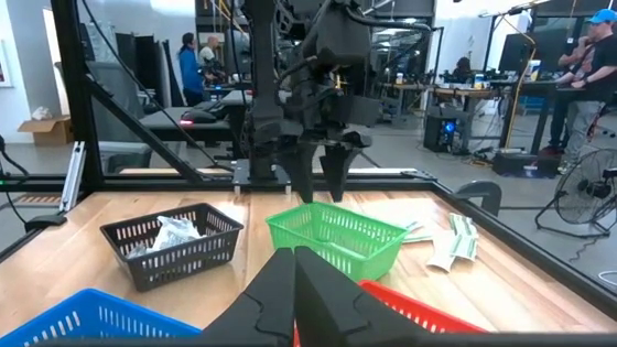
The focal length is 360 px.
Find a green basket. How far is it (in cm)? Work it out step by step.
Position in the image: (354, 240)
Edge pixels: (268, 218), (395, 260)
Apparent span = √((395 - 268)² + (260 - 218)²) = 134 px
Actual span ≈ 16.9 cm
Distance from the camera = focal length × actual span / apparent span = 360 × 16.9 / 134 = 45.4 cm
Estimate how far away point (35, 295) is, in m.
0.41
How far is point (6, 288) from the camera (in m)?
0.42
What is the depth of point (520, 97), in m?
3.44
